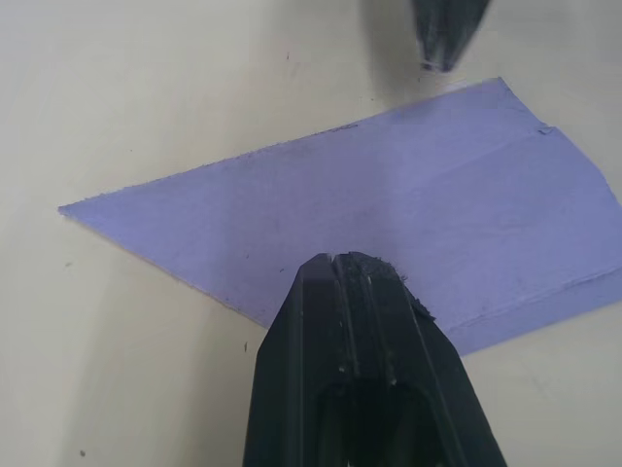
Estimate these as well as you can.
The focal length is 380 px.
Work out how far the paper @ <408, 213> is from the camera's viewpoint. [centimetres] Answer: 10.5
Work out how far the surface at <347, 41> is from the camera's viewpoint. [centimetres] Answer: 14.4
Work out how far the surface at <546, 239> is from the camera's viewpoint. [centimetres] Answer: 9.6
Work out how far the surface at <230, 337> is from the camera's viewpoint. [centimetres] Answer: 9.8
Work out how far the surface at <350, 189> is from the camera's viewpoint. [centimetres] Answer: 11.0
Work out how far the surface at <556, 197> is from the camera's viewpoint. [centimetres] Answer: 10.2
